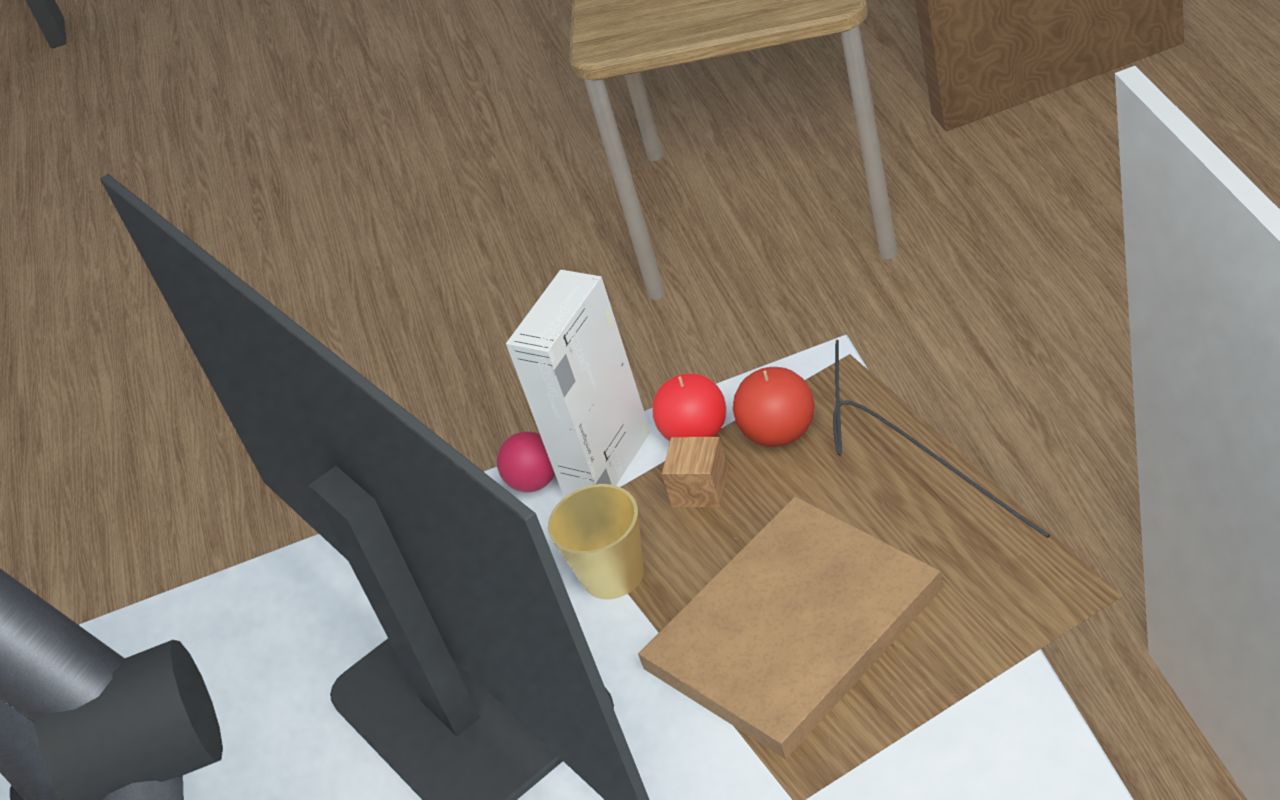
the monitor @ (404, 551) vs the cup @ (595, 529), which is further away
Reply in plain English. Checking the monitor @ (404, 551) against the cup @ (595, 529), the farther from the camera turns out to be the cup.
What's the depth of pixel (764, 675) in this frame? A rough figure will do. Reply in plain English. Relative to the camera, pixel (764, 675) sits at a depth of 5 feet.
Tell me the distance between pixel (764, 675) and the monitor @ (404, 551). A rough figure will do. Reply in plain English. As the crow flies, pixel (764, 675) to the monitor @ (404, 551) is 1 foot.
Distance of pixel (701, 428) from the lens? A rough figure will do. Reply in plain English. Pixel (701, 428) has a depth from the camera of 5 feet.
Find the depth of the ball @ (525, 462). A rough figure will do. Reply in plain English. Looking through the camera, the ball @ (525, 462) is about 5 feet away.
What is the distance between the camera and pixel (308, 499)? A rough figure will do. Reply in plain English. By my estimate, pixel (308, 499) is 5 feet from the camera.
